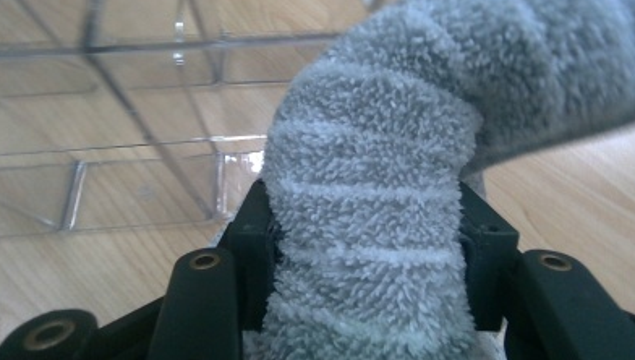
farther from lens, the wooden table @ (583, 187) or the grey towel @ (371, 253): The wooden table.
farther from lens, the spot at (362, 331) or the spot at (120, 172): The spot at (120, 172).
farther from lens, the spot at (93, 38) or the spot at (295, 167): The spot at (93, 38).
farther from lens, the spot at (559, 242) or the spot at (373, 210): The spot at (559, 242).
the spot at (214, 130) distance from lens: 0.220 m.
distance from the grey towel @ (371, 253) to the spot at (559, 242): 0.178 m.
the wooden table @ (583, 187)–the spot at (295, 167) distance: 0.214 m.
